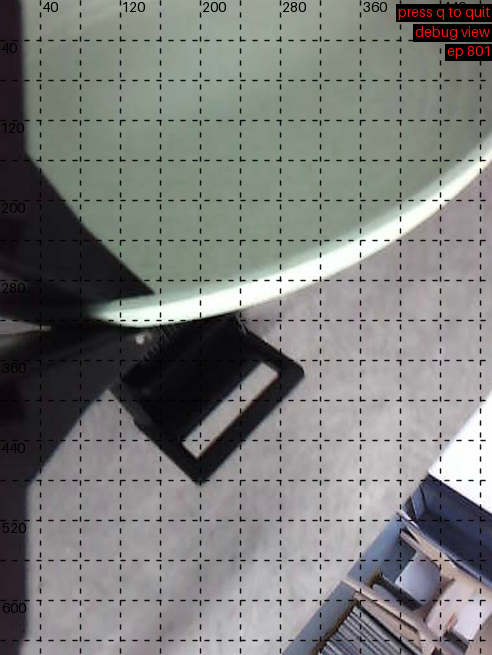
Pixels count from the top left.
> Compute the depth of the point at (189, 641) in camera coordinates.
68.3 cm
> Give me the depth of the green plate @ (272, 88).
18.2 cm
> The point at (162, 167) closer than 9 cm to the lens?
no
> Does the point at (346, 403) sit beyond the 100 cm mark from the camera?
no
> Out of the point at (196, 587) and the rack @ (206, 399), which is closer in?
the rack @ (206, 399)
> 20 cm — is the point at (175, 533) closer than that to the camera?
no
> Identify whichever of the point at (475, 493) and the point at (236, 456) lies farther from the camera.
the point at (475, 493)
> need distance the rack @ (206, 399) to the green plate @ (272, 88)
31.9 cm
